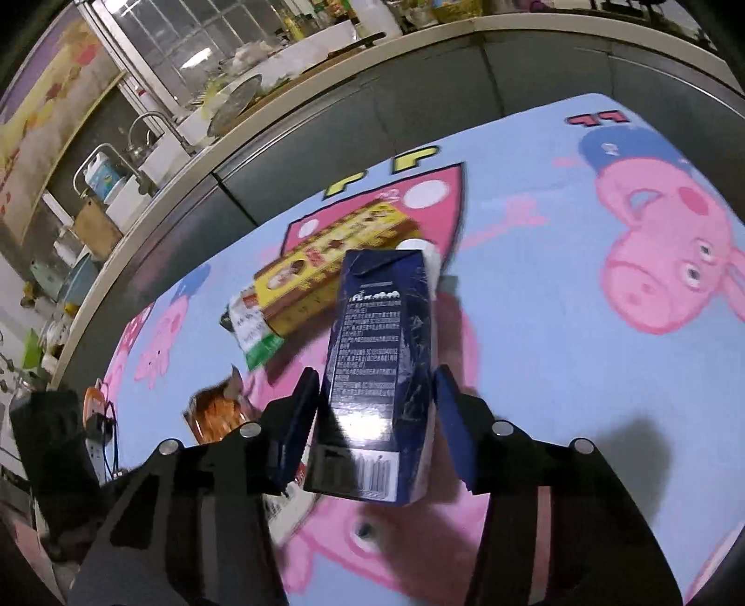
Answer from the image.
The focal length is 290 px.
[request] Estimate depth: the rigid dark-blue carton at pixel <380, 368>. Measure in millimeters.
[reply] 113 mm
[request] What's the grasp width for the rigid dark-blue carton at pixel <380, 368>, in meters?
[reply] 0.045 m
